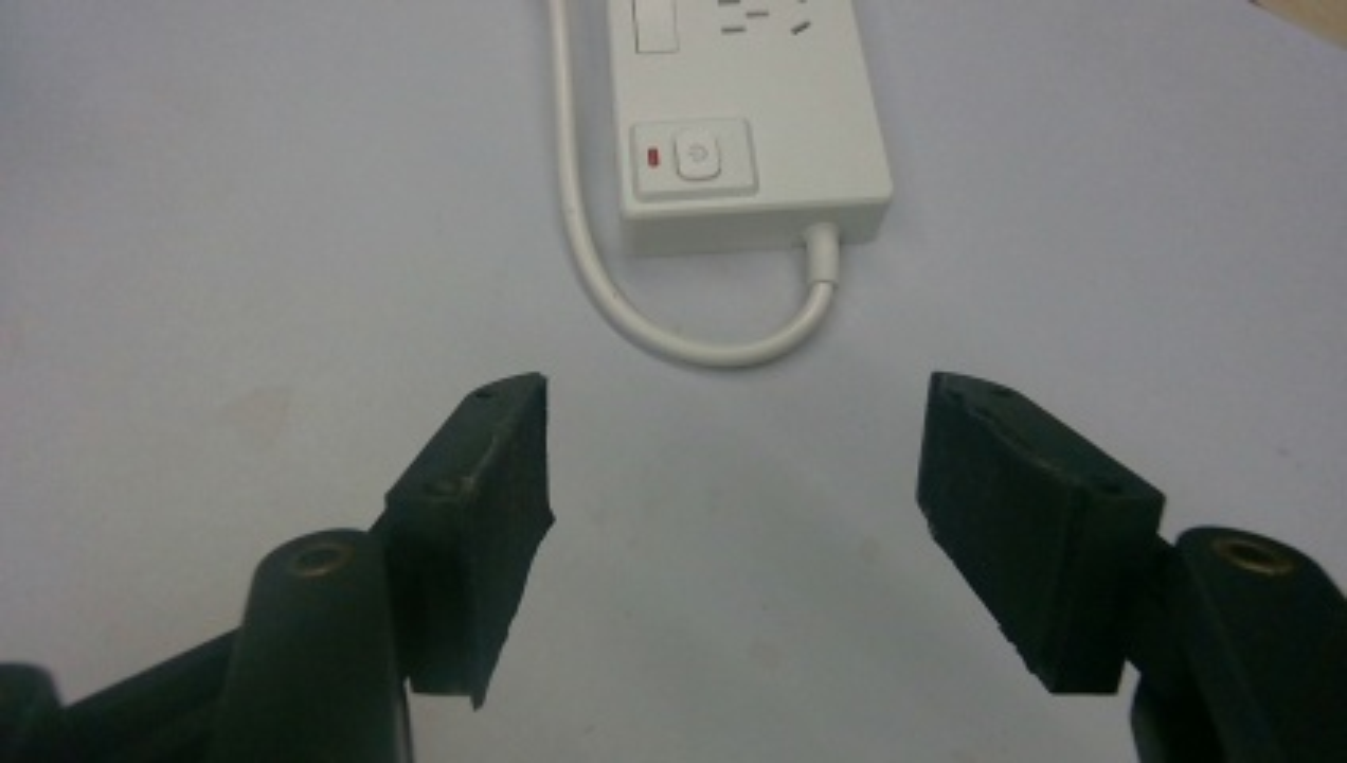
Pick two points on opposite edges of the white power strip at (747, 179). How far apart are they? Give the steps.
Real size ≈ 10.5 cm
Edge pixels: (562, 188), (889, 173)
Size in pixels = √((889 - 562)² + (188 - 173)²) = 327 px
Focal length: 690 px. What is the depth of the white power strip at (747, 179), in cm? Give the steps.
Depth = focal length · real size / size in pixels = 690 · 10.5 / 327 = 22.2 cm
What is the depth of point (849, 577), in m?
0.199
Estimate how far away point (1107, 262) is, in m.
0.232
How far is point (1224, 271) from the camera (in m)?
0.232
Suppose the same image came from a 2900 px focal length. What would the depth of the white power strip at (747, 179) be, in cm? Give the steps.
Depth = focal length · real size / size in pixels = 2900 · 10.5 / 327 = 93.1 cm
